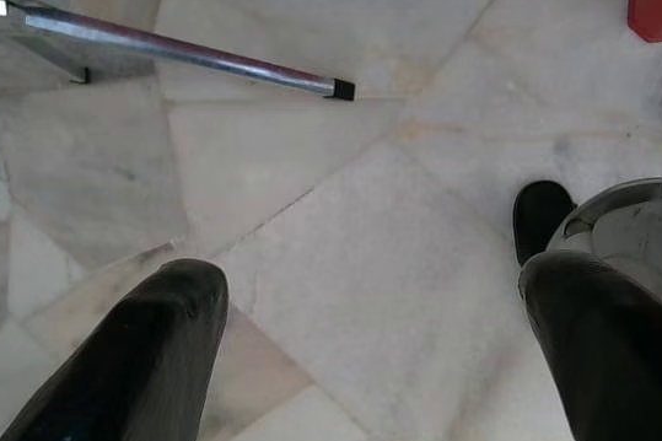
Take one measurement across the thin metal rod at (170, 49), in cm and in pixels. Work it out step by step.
Actual size ≈ 33.0 cm
Opposite edges: (26, 14), (338, 90)
Size in the image = √((338 − 26)² + (90 − 14)²) = 321 px
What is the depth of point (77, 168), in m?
0.743
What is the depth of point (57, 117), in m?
0.739
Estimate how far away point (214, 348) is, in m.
0.098
